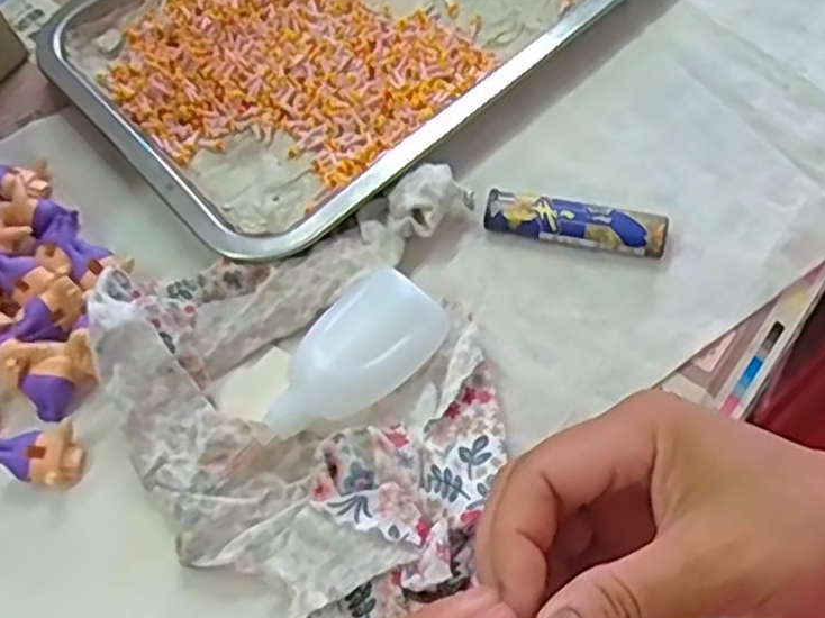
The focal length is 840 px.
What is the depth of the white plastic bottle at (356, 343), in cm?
33.7
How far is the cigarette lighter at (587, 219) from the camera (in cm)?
37.3
